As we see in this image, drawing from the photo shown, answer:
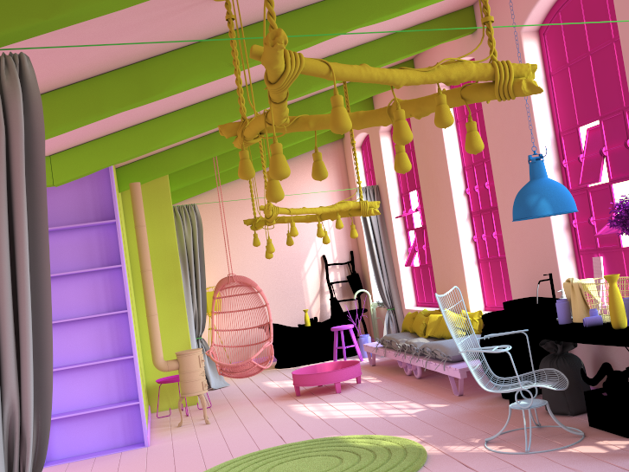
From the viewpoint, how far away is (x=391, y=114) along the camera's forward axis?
14.4ft

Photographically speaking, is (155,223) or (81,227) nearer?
(81,227)

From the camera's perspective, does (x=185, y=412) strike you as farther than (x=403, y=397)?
Yes

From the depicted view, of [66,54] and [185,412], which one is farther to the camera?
[185,412]

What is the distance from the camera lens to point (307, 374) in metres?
9.43

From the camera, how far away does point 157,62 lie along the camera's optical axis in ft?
17.9

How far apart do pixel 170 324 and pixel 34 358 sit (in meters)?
6.69

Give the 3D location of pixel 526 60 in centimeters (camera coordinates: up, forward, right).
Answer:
(170, 728, 205)

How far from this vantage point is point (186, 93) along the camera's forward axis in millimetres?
6950

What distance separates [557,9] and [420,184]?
3.92m

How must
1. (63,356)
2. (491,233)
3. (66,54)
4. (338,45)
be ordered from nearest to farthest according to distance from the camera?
1. (66,54)
2. (338,45)
3. (63,356)
4. (491,233)

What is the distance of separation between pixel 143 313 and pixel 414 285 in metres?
4.20

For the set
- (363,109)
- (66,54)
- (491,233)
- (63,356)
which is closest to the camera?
(66,54)

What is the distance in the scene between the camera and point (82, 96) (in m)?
5.35

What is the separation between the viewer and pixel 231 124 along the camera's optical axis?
4.72 metres

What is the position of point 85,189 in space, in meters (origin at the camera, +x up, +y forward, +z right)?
(0.50, 8.28, -2.42)

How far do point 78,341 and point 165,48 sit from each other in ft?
12.9

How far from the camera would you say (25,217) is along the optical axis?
354 cm

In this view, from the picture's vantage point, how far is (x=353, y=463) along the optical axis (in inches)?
230

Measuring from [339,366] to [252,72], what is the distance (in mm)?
4520

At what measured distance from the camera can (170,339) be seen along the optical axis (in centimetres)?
1026

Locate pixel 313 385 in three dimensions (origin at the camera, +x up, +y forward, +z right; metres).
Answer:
(-1.82, 9.39, -0.01)

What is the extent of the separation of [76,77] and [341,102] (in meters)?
2.55
